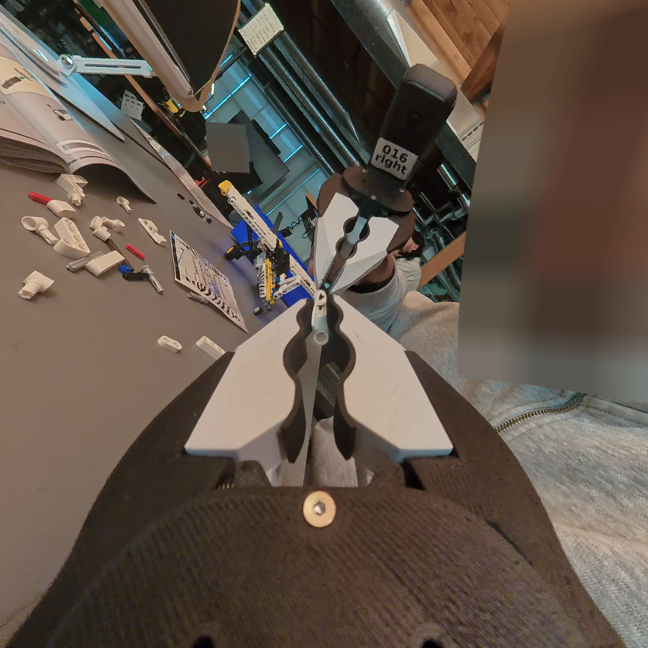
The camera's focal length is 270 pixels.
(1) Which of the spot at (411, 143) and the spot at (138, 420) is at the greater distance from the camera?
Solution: the spot at (411, 143)
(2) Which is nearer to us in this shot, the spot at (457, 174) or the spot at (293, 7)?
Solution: the spot at (457, 174)
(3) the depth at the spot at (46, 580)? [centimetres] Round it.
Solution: 7 centimetres
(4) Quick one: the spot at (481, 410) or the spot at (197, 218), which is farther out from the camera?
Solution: the spot at (197, 218)
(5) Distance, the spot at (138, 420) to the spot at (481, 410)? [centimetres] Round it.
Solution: 26 centimetres
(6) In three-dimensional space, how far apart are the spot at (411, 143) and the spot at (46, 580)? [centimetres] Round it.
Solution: 31 centimetres
